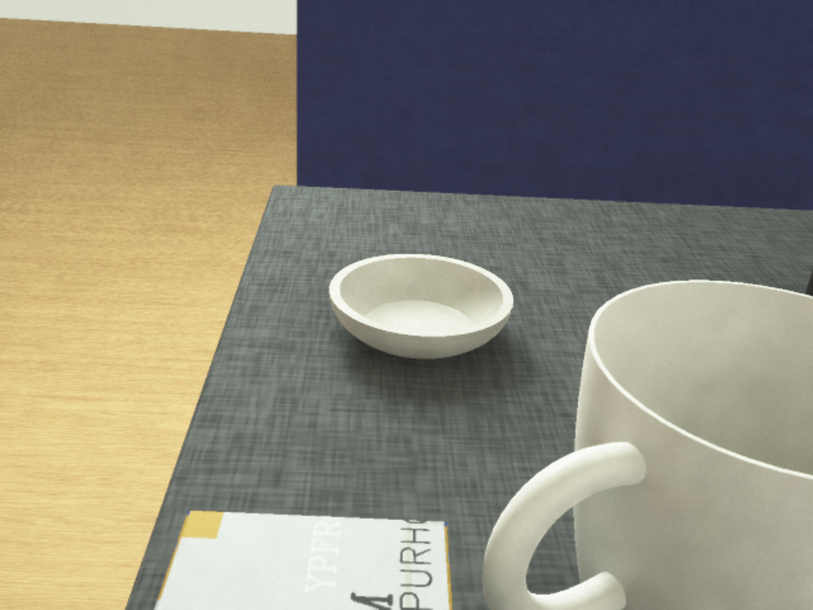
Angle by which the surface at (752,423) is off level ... 82°
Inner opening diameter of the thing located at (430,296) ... 7.2cm
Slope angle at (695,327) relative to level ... 88°
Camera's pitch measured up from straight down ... 63°
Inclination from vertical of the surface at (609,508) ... 5°
